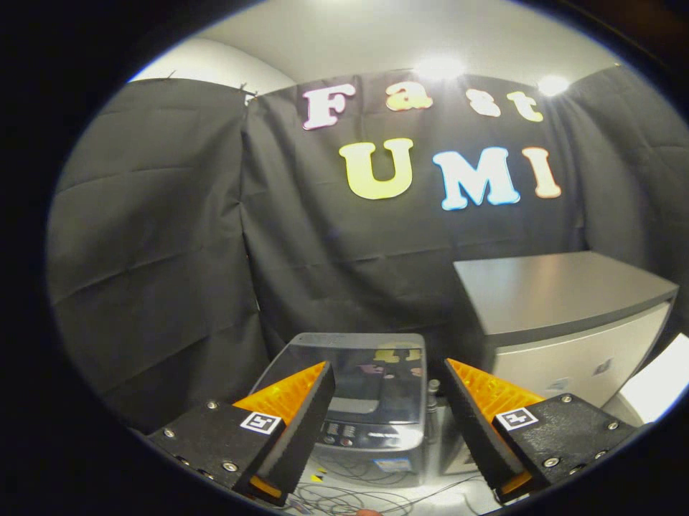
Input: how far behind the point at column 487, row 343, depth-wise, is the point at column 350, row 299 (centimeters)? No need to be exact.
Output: ~79 cm
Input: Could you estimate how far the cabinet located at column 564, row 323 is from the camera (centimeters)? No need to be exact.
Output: ~17 cm
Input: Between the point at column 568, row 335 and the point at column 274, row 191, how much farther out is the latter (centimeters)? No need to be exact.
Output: ~78 cm
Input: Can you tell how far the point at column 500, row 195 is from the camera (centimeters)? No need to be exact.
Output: ~82 cm
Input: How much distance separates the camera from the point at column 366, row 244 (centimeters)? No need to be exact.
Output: ~98 cm
